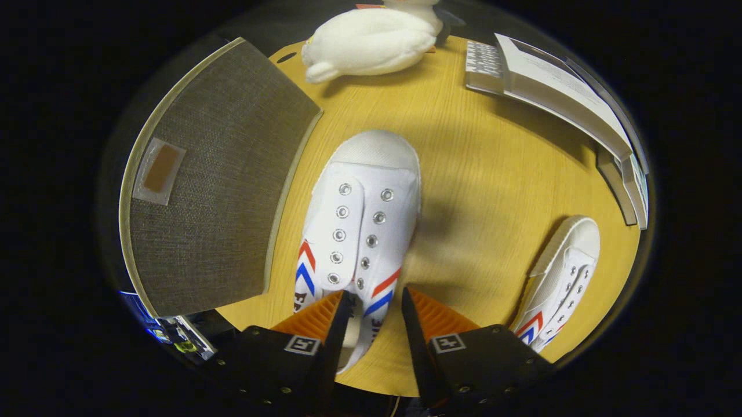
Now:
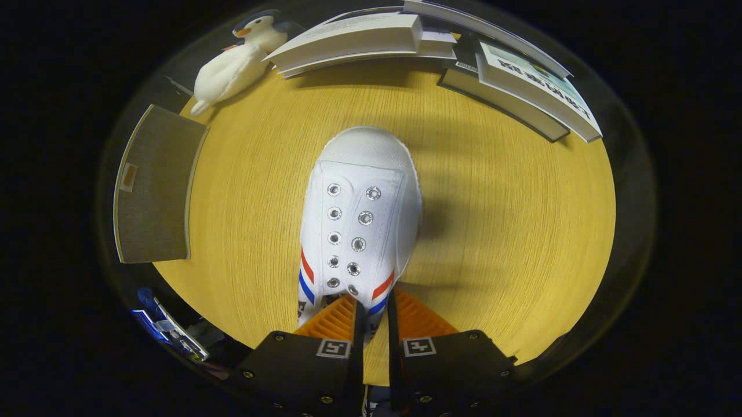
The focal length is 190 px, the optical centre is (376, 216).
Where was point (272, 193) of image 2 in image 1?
[480, 225]
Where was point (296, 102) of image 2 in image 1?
[489, 127]
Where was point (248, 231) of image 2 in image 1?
[440, 262]
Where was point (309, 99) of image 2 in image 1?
[502, 130]
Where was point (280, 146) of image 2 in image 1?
[487, 174]
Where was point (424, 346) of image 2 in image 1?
on the gripper
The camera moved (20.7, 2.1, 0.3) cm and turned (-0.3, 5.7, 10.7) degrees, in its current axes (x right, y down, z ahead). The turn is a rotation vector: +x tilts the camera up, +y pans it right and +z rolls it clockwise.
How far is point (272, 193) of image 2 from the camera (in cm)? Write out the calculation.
Same point in image 1: (480, 225)
Lens distortion: too large to triangulate
Estimated depth ≈ 18.7 cm
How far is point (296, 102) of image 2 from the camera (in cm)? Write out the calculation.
Same point in image 1: (489, 127)
Lens distortion: too large to triangulate
Estimated depth ≈ 19.6 cm
